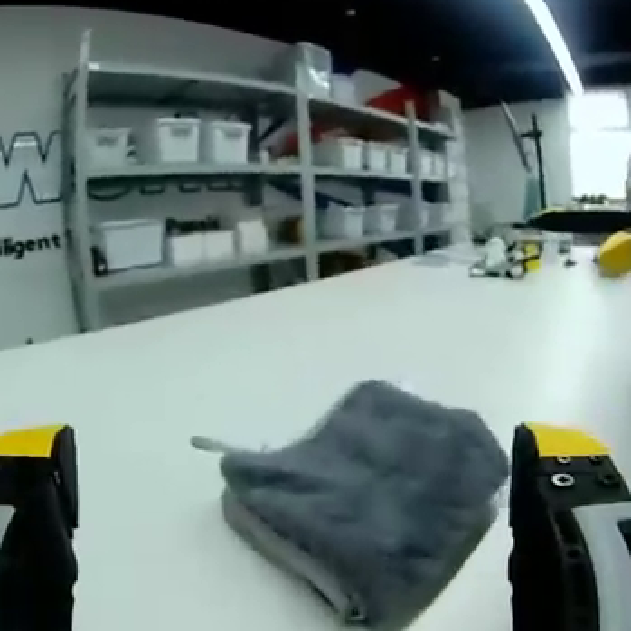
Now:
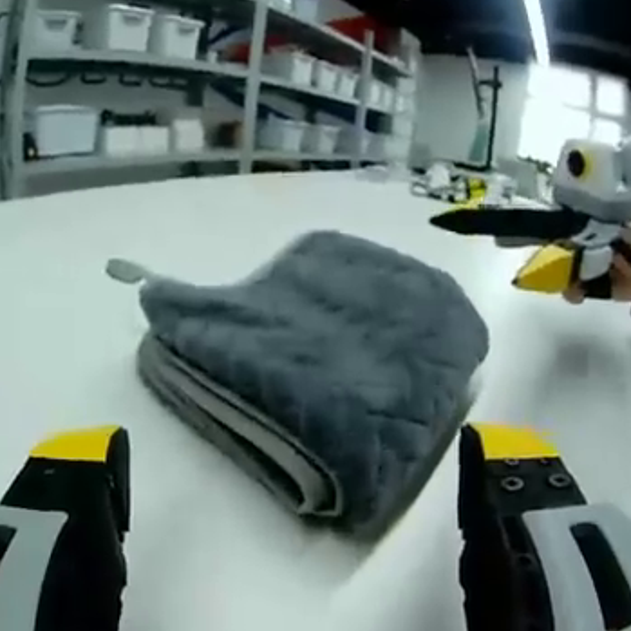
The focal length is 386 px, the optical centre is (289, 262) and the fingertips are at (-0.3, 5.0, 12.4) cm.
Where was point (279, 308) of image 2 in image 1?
[327, 468]
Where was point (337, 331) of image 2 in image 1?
[371, 487]
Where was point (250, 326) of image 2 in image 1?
[303, 492]
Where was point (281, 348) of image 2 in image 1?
[326, 510]
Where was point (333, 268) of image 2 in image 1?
[372, 425]
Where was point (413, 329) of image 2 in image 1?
[432, 478]
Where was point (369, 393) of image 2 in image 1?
[392, 540]
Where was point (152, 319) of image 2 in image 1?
[229, 482]
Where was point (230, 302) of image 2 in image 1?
[287, 471]
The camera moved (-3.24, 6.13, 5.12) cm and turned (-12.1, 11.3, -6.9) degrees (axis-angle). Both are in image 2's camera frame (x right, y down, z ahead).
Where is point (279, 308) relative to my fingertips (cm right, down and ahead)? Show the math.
Match in image 1: (327, 468)
Lens distortion: too large to triangulate
Depth by eye ≈ 20.1 cm
Right of the camera = (x − centre x) × depth / focal length = (279 − 289) × 20.1 / 386 = -0.5 cm
Down from the camera = (y − centre y) × depth / focal length = (308 − 262) × 20.1 / 386 = 2.4 cm
From the fingertips = (right, down, depth) − fingertips = (-0.5, 2.4, 20.1) − (-0.3, 5.0, 12.4) = (-0.2, -2.6, 7.7) cm
Between the fingers? no
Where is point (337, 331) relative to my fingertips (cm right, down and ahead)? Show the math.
Match in image 1: (371, 487)
Lens distortion: too large to triangulate
Depth by eye ≈ 18.7 cm
Right of the camera = (x − centre x) × depth / focal length = (337 − 289) × 18.7 / 386 = 2.3 cm
Down from the camera = (y − centre y) × depth / focal length = (331 − 262) × 18.7 / 386 = 3.3 cm
From the fingertips = (right, down, depth) − fingertips = (2.3, 3.3, 18.7) − (-0.3, 5.0, 12.4) = (2.6, -1.7, 6.3) cm
Between the fingers? no
